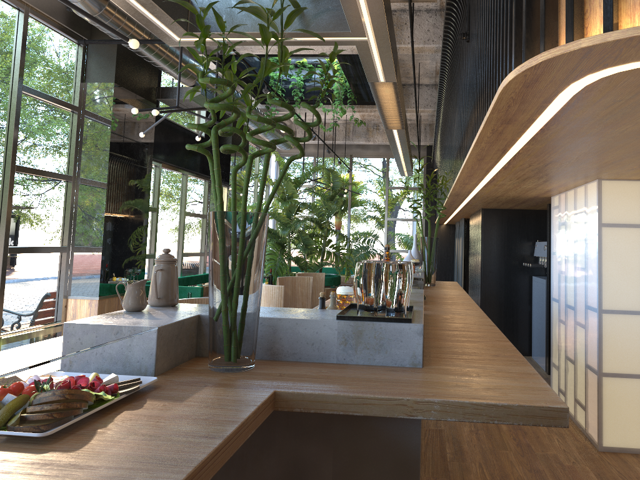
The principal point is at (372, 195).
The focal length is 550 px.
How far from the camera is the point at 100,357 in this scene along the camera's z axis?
173 cm

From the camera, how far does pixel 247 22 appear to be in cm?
225

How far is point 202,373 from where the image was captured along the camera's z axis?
1769mm

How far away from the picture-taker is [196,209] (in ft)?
32.9

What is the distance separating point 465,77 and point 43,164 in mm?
4639

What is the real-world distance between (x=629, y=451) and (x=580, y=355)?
791 millimetres

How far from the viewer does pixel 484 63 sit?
2928 mm

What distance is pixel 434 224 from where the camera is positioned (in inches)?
551

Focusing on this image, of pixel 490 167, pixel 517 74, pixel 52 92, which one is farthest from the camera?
pixel 52 92

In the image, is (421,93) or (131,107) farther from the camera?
(421,93)

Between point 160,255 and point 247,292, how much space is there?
2.13 feet

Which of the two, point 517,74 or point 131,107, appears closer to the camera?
point 517,74

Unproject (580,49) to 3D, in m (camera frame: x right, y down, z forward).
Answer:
(0.57, -0.40, 1.52)

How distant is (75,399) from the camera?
124cm

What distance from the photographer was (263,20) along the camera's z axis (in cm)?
203

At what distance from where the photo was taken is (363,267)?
2.05m

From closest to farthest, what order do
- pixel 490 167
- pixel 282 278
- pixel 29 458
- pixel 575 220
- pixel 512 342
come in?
pixel 29 458, pixel 490 167, pixel 575 220, pixel 282 278, pixel 512 342

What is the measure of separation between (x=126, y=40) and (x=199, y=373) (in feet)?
7.72

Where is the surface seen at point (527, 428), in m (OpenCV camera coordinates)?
(1.27, 1.92, 4.57)

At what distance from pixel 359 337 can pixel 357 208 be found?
12479mm

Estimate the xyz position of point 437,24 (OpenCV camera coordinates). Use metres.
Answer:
(0.81, -2.16, 6.98)

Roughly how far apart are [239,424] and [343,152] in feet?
43.8

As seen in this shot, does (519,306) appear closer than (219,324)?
No
